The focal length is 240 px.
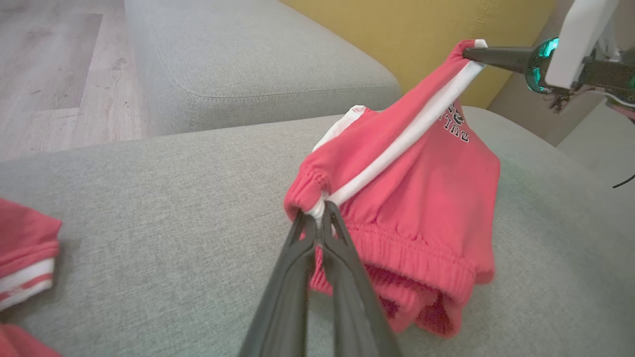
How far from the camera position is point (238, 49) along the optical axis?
464 millimetres

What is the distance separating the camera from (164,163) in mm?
210

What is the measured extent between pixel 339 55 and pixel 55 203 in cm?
58.0

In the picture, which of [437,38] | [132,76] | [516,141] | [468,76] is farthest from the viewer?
[132,76]

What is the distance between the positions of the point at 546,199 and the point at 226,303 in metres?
0.363

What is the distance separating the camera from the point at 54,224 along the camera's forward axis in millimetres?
132

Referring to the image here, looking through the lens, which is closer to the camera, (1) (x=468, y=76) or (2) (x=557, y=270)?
(2) (x=557, y=270)

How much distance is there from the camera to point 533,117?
68.7 cm

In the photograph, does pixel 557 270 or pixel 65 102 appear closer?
pixel 557 270

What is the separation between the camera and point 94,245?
14.3 cm

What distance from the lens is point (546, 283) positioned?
0.629 feet

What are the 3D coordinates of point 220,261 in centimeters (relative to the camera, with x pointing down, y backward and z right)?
(4.5, -15.0, -6.1)

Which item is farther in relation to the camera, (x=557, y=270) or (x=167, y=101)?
(x=167, y=101)

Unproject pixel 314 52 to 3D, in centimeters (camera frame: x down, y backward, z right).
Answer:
(-31.0, -54.1, -0.8)

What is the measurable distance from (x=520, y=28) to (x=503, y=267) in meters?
0.651

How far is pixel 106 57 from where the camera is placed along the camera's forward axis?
3.485 feet

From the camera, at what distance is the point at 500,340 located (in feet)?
0.495

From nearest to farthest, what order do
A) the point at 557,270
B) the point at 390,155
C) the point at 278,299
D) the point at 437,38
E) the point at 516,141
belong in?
the point at 278,299
the point at 390,155
the point at 557,270
the point at 516,141
the point at 437,38

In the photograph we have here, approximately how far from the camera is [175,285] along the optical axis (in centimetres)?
13.6

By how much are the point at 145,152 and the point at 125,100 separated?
0.904 meters

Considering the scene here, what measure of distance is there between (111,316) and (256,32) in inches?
23.36

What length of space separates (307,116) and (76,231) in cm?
39.7

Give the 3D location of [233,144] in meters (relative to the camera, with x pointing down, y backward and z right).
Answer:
(-0.047, -0.250, -0.087)
